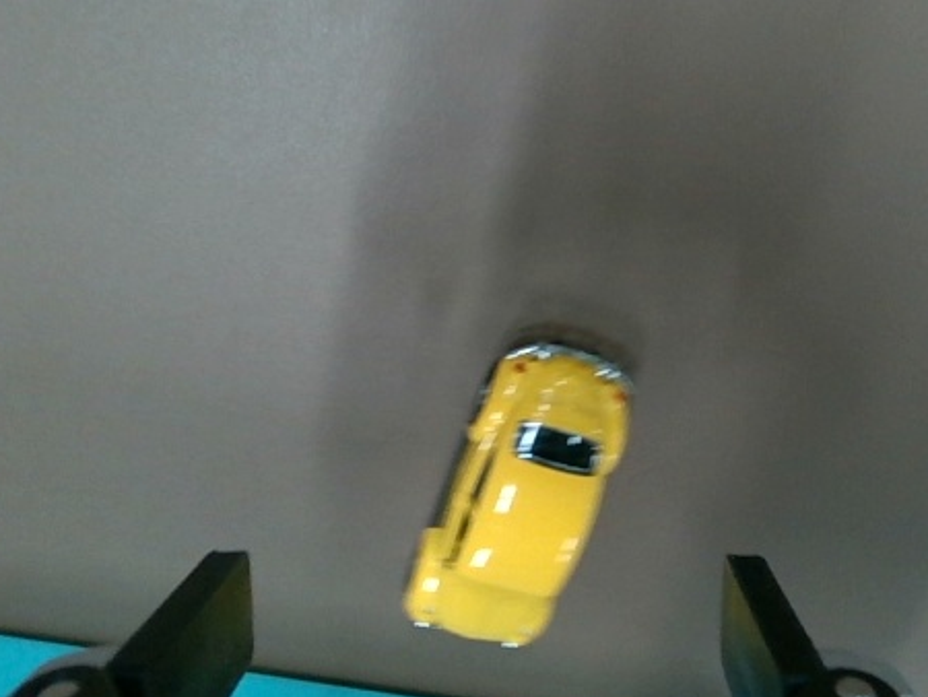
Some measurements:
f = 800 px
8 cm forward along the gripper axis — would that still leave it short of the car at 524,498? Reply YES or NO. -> NO.
